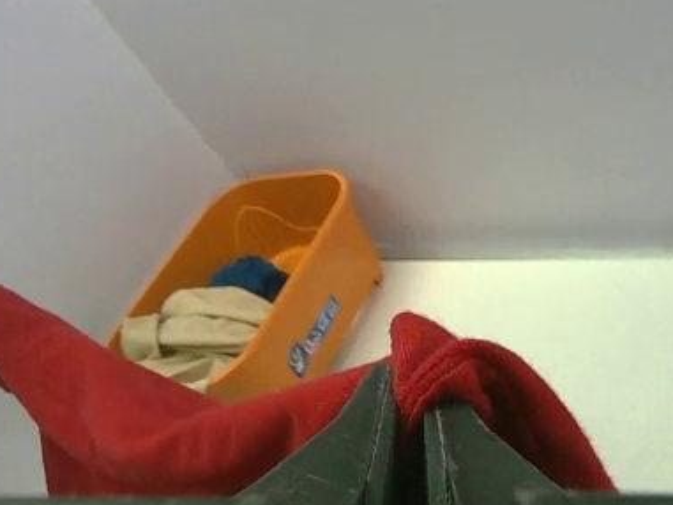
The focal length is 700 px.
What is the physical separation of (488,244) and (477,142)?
18.1 cm

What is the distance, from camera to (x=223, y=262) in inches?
44.59

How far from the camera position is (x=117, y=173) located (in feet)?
3.333

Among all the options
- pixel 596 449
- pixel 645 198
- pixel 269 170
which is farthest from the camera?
pixel 269 170

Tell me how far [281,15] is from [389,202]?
313mm

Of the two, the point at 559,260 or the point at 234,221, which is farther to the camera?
the point at 234,221

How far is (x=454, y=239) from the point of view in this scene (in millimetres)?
1025

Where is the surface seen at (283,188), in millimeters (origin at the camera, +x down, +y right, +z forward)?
(-97, -77, 1084)

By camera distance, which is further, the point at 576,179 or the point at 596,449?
the point at 576,179

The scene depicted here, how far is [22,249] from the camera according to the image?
91.3 cm

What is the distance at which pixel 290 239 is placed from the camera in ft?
3.813

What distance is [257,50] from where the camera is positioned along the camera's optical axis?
2.985 ft

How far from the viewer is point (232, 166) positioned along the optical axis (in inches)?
45.30

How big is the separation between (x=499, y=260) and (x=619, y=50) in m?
0.353

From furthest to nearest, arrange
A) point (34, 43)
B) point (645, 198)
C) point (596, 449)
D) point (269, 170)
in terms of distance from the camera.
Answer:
point (269, 170) → point (34, 43) → point (645, 198) → point (596, 449)

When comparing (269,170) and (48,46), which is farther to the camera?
(269,170)

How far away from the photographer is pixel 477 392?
0.406 feet

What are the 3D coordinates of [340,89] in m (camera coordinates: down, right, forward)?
(-0.205, 0.007, 0.895)

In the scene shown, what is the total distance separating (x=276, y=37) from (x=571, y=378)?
21.19 inches

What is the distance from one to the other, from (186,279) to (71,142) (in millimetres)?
250

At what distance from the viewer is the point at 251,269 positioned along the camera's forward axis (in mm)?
1065

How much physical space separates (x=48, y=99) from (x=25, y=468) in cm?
46.7

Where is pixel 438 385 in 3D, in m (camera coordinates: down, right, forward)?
(0.023, 0.018, 0.117)
